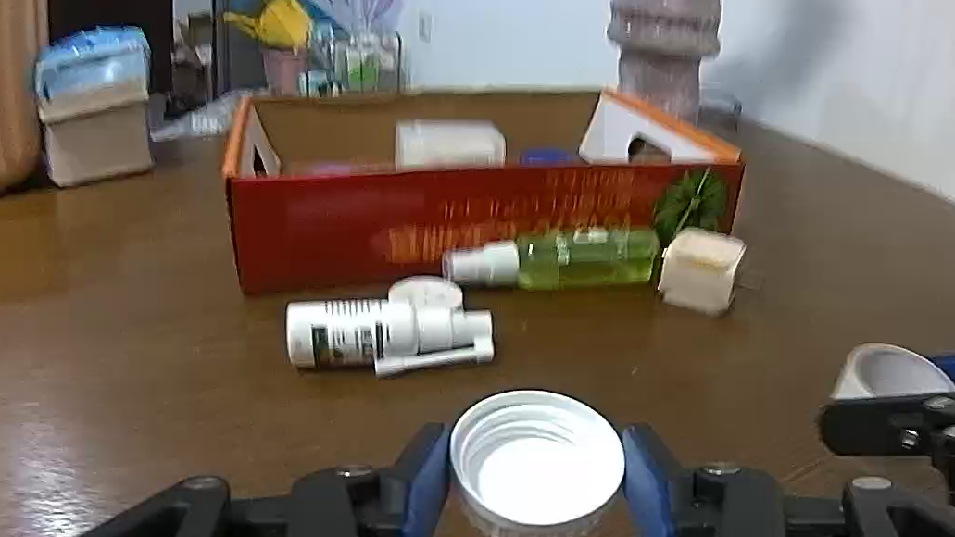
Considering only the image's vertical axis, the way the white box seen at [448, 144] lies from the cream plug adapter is up.
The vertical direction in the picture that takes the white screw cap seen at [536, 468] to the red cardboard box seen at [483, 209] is up.
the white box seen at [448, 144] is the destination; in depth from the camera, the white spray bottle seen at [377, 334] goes farther
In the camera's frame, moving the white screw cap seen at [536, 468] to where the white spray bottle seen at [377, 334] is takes 7.5 cm left, 1.5 cm up and 16.2 cm forward.
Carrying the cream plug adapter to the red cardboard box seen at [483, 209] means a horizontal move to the left in the frame.
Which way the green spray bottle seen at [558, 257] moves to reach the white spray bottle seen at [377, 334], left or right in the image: left.
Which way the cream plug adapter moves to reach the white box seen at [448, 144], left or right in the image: left.
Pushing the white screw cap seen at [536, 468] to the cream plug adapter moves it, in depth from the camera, farther
